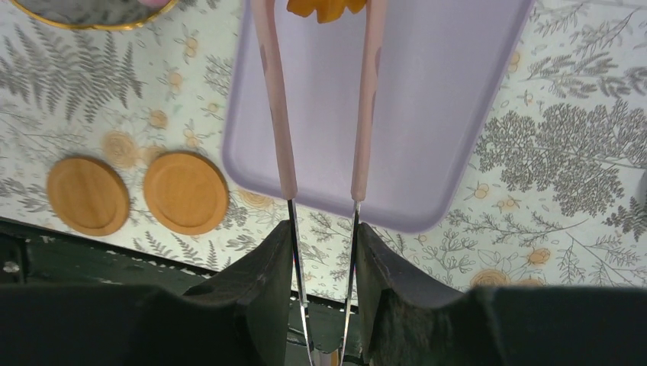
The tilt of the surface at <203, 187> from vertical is 89 deg.
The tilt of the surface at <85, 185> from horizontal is 1 deg.
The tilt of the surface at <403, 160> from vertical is 89 deg.
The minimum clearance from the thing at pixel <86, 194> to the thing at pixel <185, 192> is 0.8 inches.
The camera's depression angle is 71 deg.
